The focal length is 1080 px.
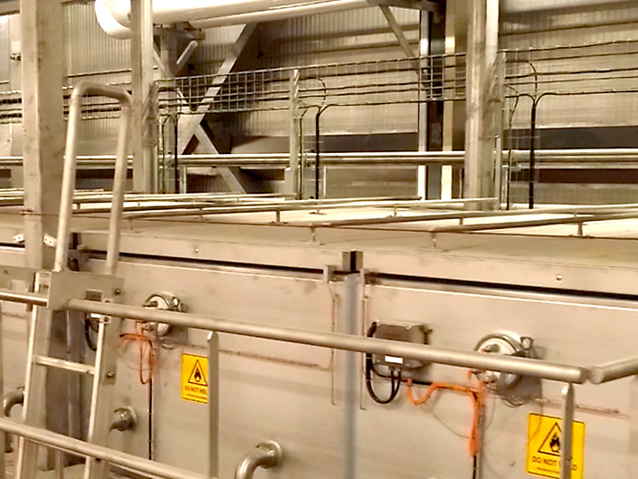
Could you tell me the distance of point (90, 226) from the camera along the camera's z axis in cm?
390

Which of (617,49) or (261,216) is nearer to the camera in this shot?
(261,216)

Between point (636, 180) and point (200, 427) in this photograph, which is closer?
point (200, 427)

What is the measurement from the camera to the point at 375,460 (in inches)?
119

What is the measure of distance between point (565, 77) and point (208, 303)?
5.56 metres

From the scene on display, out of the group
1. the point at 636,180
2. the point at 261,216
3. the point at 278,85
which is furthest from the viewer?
the point at 278,85

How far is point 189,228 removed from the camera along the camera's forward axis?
154 inches

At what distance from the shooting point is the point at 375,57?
9.67m

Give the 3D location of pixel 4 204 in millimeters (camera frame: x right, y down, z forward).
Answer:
(-1739, -200, 5847)

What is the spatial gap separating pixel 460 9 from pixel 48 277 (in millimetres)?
6230

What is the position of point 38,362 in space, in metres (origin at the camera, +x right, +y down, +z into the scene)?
(-0.83, 0.36, 3.10)

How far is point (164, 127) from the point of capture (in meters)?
9.47

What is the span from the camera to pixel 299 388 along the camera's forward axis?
10.4 ft

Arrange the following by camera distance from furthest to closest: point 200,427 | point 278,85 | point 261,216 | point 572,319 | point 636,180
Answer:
point 278,85, point 636,180, point 261,216, point 200,427, point 572,319

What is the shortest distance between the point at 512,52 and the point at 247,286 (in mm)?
5627

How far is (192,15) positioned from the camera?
8.62 m

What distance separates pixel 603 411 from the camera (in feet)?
8.54

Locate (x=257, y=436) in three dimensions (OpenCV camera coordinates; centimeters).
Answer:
(-19, 61, 331)

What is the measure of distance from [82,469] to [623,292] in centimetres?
211

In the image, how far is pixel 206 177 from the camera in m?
11.0

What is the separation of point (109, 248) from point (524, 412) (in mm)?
1267

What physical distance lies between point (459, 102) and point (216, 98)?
2665 mm
